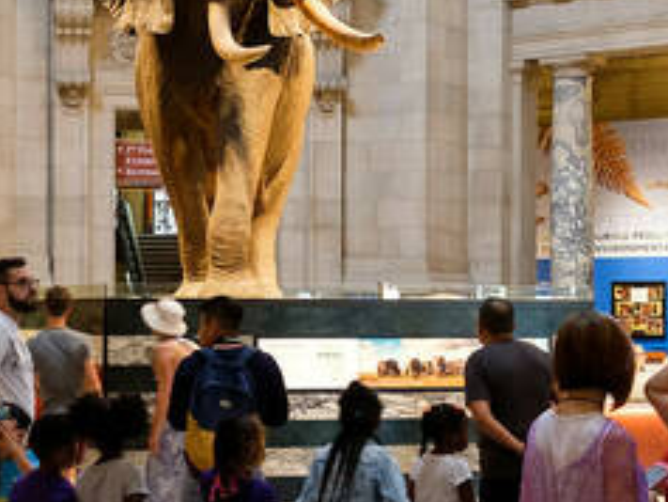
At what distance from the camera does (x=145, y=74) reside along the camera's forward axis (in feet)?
33.4

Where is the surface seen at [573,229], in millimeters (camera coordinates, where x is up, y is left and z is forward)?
(292, -3308, 21101)

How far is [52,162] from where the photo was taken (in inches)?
762

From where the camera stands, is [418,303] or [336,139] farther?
[336,139]

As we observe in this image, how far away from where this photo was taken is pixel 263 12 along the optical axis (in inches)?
392

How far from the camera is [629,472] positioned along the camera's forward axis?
3.57 meters

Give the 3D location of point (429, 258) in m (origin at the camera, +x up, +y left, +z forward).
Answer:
(-0.10, -1.25, 19.97)

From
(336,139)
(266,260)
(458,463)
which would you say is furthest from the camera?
(336,139)

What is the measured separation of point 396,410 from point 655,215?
1301 cm

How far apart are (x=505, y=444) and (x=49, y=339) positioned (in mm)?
2631

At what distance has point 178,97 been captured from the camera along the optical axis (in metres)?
10.1

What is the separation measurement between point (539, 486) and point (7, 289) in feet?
12.2

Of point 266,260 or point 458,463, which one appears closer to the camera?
point 458,463

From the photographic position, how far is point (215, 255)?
32.6 ft

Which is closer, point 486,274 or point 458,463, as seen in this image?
point 458,463

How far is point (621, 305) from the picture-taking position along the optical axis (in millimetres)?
22923

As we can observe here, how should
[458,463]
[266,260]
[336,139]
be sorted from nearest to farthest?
[458,463]
[266,260]
[336,139]

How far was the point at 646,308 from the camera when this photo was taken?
22782 mm

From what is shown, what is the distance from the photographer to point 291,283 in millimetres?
19858

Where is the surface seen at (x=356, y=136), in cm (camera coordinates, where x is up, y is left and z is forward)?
(154, -28, 2011)

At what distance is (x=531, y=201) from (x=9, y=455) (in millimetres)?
15286

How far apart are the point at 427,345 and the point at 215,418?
4606mm

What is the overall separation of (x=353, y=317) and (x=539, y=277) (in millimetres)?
12632
